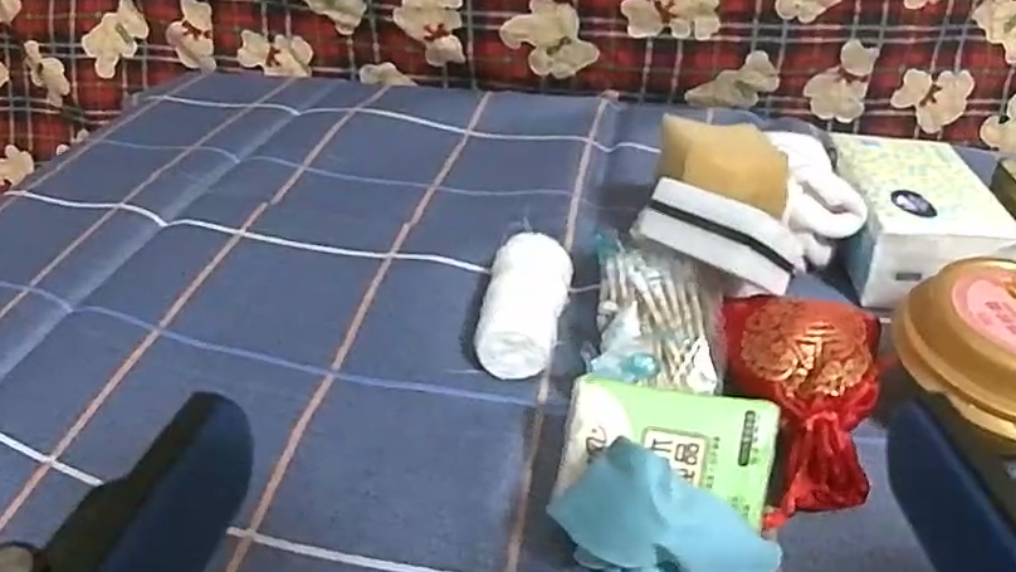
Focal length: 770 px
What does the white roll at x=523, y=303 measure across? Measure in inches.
1.4 inches

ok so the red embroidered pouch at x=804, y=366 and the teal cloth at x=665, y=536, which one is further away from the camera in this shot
the red embroidered pouch

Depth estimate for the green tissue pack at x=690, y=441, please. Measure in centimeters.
23.4 centimeters

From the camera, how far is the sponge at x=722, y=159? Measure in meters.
0.365 meters

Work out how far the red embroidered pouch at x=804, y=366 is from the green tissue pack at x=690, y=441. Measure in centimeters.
8.3 centimeters

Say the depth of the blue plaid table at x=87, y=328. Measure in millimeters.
303 millimeters

